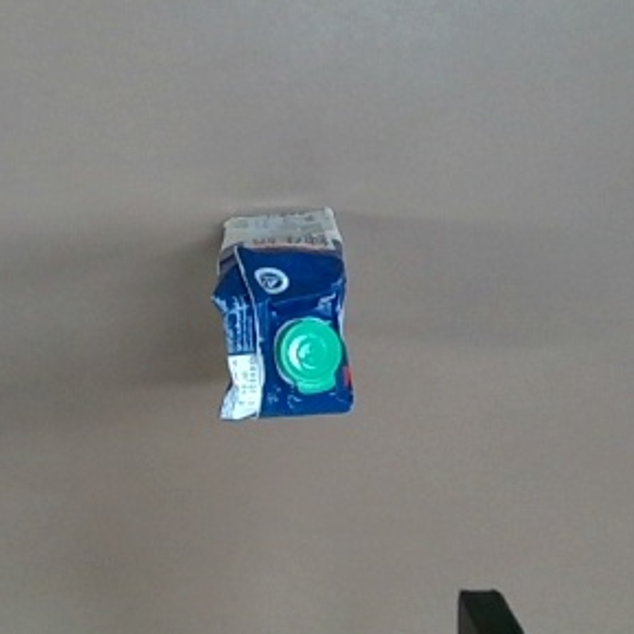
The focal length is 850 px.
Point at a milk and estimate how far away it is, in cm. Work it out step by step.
Location: (284, 345)
Opposite edges: (223, 318), (344, 311)
Size in pixels = √((344 - 223)² + (318 - 311)²) = 121 px
True size ≈ 5.9 cm
Depth = focal length × true size / size in pixels = 850 × 5.9 / 121 = 41.4 cm
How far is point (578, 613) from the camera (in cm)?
66.5
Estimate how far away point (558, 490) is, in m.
0.64
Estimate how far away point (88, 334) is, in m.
0.62
